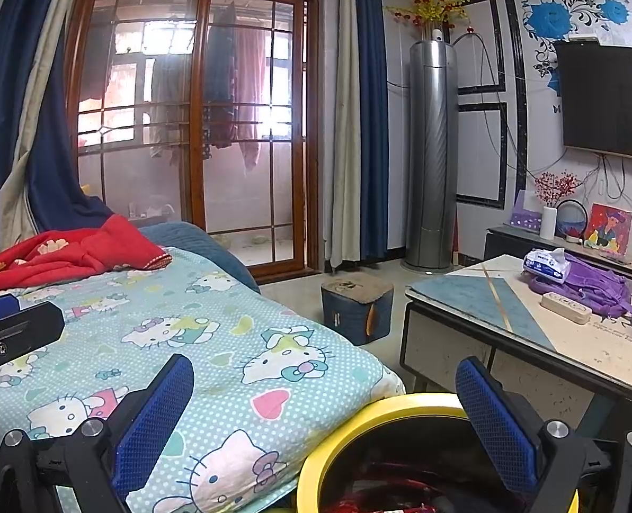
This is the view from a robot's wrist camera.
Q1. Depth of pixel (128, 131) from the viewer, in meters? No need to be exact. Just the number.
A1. 1.6

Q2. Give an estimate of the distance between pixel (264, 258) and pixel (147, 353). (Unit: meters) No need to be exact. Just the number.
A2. 2.0

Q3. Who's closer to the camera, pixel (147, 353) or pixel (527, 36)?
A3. pixel (147, 353)

